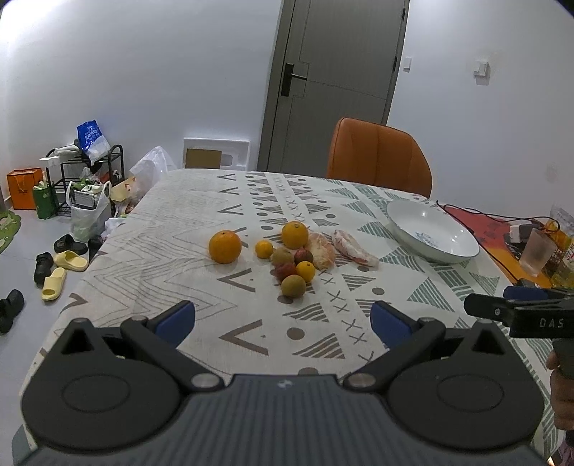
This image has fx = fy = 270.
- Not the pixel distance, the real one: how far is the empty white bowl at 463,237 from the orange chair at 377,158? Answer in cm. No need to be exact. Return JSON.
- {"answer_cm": 57}
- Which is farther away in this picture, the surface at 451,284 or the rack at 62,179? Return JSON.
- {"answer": "rack at 62,179"}
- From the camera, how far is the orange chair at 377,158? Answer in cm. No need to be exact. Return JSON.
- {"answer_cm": 94}
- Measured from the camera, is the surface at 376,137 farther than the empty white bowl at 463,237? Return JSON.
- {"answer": true}
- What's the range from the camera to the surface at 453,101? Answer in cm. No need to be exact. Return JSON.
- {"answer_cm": 107}
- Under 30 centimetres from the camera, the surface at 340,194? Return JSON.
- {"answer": false}
